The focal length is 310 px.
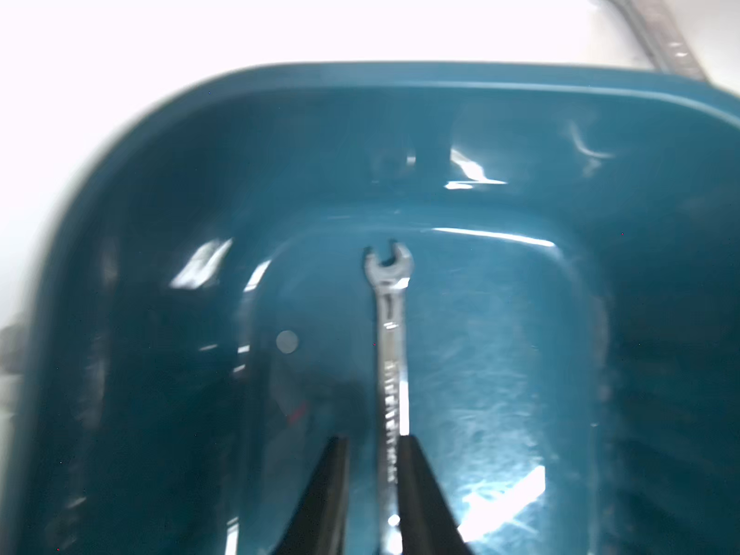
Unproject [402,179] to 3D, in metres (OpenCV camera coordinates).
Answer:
(0.010, -0.028, 0.096)

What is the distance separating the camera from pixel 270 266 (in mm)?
112

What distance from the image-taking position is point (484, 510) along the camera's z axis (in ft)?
0.367

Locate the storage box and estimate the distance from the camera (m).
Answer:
[655, 191], 0.079 m

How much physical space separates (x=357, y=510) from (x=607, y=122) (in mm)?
133

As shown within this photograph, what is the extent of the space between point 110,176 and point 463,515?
5.56 inches

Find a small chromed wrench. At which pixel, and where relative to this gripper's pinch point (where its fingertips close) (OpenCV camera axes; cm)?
(390, 336), offset (0.6, -2.9, 1.8)

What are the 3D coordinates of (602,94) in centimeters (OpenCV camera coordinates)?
(4.9, -3.6, 6.4)

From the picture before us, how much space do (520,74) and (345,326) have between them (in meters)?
0.085

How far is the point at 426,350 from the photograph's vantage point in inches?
4.56

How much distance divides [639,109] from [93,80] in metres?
0.196

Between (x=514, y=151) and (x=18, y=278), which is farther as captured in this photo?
(x=18, y=278)

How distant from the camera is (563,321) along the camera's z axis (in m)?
0.114

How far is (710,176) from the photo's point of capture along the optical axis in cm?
7.0

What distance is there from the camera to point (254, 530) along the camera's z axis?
113mm

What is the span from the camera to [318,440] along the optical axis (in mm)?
115

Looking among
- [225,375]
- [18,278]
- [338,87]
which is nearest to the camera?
[338,87]

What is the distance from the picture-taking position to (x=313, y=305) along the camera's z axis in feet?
0.373
